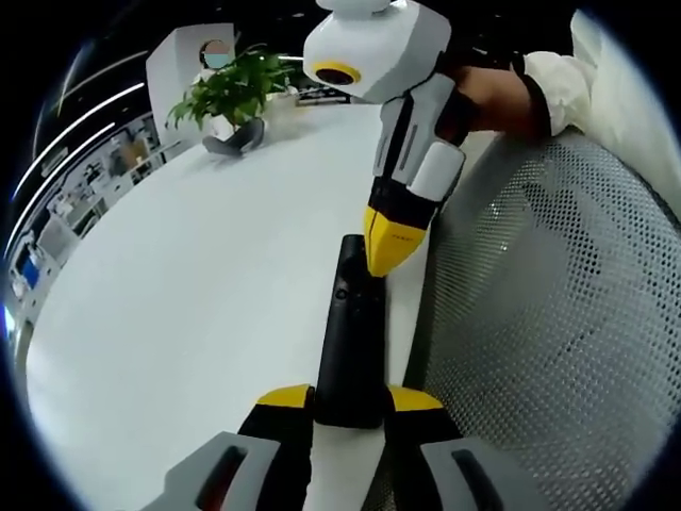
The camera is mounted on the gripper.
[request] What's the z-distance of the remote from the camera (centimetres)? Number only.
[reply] 14
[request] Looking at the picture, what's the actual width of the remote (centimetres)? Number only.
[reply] 4
